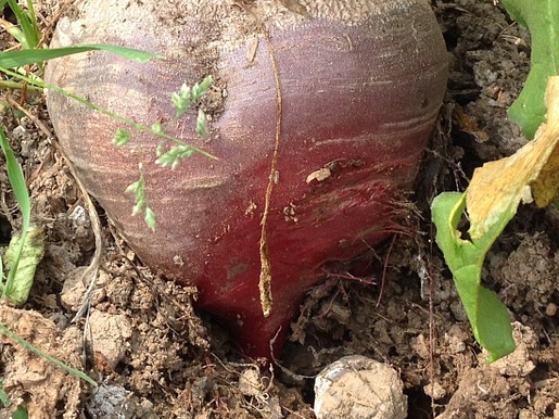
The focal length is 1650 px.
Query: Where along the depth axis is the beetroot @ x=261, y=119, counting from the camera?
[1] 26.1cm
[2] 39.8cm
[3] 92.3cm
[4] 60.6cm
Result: [2]
